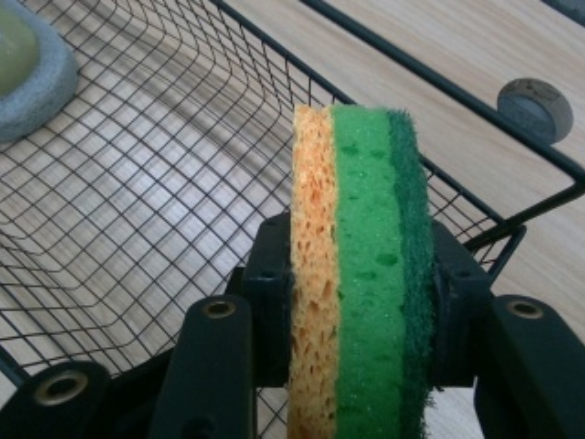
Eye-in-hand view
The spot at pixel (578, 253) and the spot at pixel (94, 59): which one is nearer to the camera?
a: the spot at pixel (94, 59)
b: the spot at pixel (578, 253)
b: the spot at pixel (578, 253)
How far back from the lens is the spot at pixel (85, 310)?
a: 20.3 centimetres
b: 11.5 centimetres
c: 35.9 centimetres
a: 20.3 centimetres
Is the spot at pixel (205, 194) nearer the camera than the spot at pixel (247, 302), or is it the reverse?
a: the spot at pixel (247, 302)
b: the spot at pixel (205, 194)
a: the spot at pixel (247, 302)
